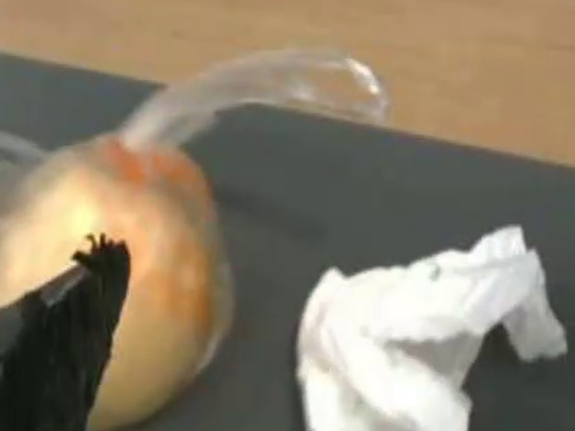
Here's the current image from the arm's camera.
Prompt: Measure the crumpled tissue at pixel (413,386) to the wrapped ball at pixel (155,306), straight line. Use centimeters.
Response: It comes to 8.3 cm.

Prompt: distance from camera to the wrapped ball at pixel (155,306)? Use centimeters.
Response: It's about 21.3 cm away.

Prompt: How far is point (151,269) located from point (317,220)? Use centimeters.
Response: Roughly 10.1 cm in a straight line.

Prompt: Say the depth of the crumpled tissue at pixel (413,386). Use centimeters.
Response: Looks like 19.1 cm.

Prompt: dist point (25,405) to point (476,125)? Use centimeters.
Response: Roughly 28.7 cm in a straight line.

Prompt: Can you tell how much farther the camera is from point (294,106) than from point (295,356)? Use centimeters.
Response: Around 10.8 cm, I think.

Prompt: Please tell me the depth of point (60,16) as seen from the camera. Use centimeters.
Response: Close to 42.7 cm.

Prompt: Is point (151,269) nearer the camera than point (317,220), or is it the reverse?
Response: Going with point (151,269).

